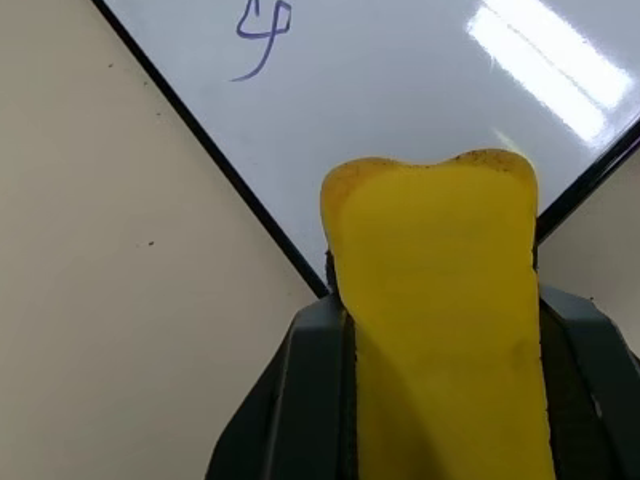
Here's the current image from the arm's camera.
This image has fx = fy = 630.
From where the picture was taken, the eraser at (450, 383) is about 3.0 in away.
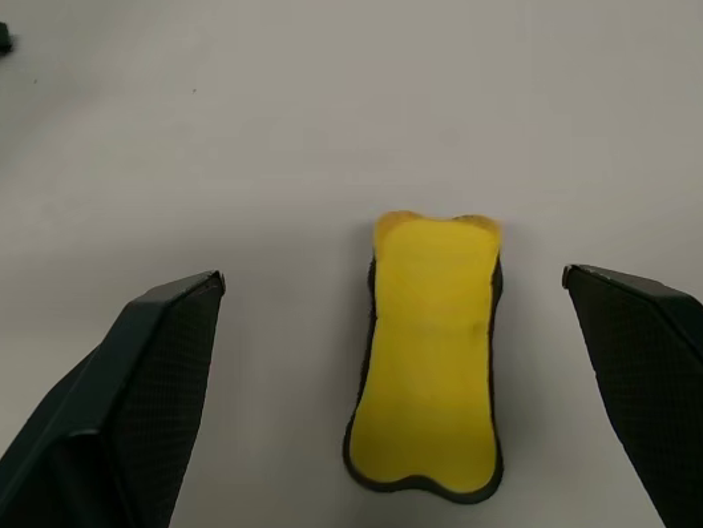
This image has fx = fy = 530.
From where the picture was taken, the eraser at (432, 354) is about 5.1 in away.
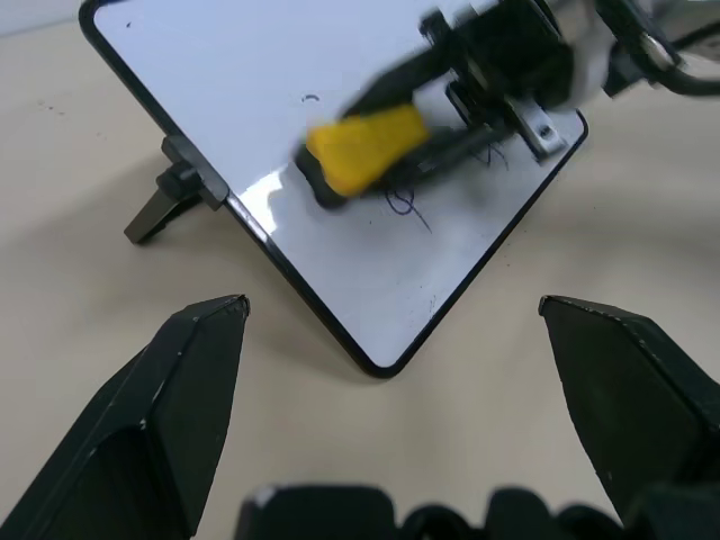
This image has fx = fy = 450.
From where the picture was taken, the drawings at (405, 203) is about 7.8 in away.
